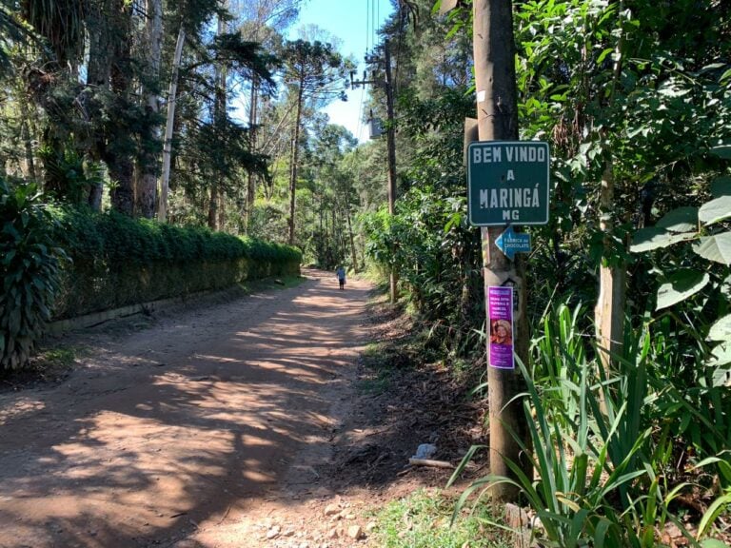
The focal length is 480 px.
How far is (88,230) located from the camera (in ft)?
30.5

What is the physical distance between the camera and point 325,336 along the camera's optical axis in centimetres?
1173

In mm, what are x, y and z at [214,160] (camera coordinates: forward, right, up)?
(19938, -6229, 4697)

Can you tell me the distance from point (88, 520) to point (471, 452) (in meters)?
2.67

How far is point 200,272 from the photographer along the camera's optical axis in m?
16.7

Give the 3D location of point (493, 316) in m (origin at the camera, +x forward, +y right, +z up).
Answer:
(2.90, 0.77, -0.25)

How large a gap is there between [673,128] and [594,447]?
75.4 inches

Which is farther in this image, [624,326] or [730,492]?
[624,326]

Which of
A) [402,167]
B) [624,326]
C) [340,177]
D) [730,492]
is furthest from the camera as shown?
[340,177]

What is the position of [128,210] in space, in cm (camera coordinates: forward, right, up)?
(1478, -724, 194)

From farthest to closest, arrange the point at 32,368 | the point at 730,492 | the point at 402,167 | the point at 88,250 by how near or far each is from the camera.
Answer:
1. the point at 402,167
2. the point at 88,250
3. the point at 32,368
4. the point at 730,492

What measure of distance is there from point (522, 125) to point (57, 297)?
792 cm

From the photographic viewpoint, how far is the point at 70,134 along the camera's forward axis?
1020cm

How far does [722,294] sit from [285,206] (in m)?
53.0

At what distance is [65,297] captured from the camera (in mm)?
8742

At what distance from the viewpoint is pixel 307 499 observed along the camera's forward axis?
12.8ft

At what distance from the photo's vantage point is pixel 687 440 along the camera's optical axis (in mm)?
2920

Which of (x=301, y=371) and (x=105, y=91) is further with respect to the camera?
(x=105, y=91)

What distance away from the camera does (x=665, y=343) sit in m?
3.27

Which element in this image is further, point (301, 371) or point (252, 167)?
point (252, 167)

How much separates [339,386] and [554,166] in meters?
5.06

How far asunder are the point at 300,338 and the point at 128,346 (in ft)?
12.0

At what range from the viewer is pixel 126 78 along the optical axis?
13.3 metres
